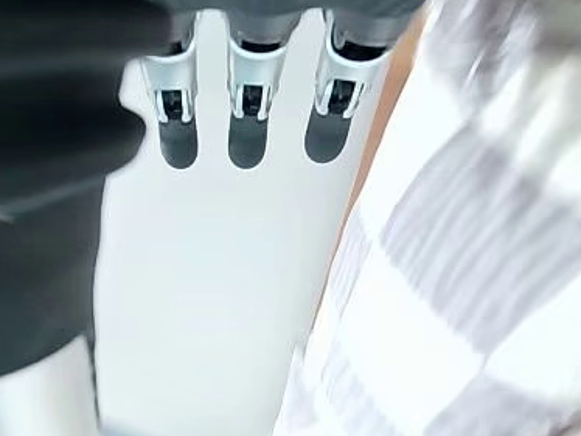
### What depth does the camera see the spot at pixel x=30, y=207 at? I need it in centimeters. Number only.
6

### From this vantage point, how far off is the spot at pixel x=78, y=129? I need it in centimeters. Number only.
6

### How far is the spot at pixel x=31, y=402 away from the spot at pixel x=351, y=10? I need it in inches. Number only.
3

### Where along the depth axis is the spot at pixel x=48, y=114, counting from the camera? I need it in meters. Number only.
0.06

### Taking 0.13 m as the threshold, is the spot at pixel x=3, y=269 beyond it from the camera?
No

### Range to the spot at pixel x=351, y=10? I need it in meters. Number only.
0.09

